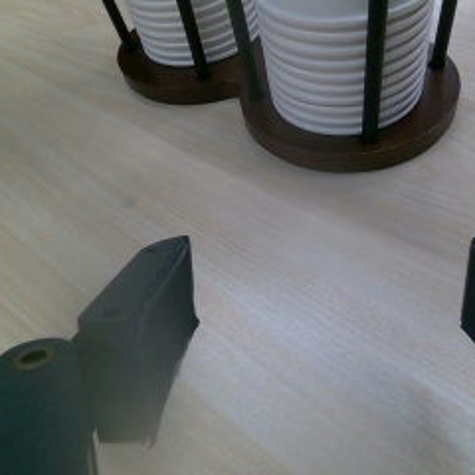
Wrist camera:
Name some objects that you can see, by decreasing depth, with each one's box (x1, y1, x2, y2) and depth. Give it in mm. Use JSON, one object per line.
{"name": "white plastic lid stack", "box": [127, 0, 259, 67], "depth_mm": 222}
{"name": "brown wooden cup holder", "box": [117, 0, 461, 172], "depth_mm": 187}
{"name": "white plastic lid stack", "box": [255, 0, 433, 135], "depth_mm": 160}

